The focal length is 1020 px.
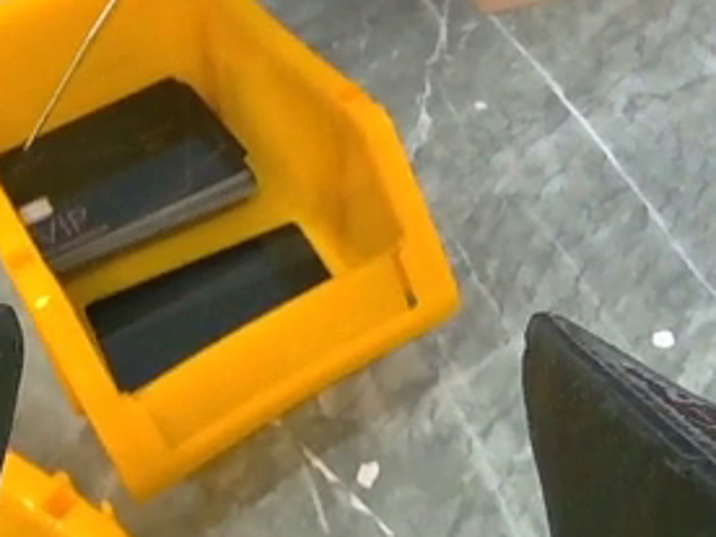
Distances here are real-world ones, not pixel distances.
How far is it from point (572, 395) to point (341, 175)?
0.682 ft

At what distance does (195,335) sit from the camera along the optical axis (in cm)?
35.3

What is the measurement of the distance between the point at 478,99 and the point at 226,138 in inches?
4.54

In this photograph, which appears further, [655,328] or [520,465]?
[655,328]

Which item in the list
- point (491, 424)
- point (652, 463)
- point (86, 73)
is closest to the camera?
point (652, 463)

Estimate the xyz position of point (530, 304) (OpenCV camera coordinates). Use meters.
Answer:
(0.060, 0.012, 0.364)

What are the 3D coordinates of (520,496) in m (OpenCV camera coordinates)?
(0.049, 0.069, 0.317)

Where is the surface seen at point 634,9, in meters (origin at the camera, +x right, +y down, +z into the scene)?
(0.126, -0.119, 0.470)

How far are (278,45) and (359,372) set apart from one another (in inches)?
4.45

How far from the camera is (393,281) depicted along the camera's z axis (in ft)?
1.051

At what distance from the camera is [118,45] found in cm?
39.1

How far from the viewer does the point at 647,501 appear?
0.370 ft

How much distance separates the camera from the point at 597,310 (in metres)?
0.362

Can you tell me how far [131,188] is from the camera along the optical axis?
0.364m

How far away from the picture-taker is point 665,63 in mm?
445

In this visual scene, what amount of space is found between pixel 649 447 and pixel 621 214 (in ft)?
0.951

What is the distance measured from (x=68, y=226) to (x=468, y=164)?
0.519 ft

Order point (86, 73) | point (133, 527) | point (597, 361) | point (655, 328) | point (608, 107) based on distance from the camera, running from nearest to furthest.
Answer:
point (597, 361) → point (133, 527) → point (655, 328) → point (86, 73) → point (608, 107)

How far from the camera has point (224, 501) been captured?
1.039ft

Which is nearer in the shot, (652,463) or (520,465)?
(652,463)

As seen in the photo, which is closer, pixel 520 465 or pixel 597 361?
pixel 597 361

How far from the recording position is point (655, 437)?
0.361ft

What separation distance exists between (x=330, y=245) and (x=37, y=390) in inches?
4.57
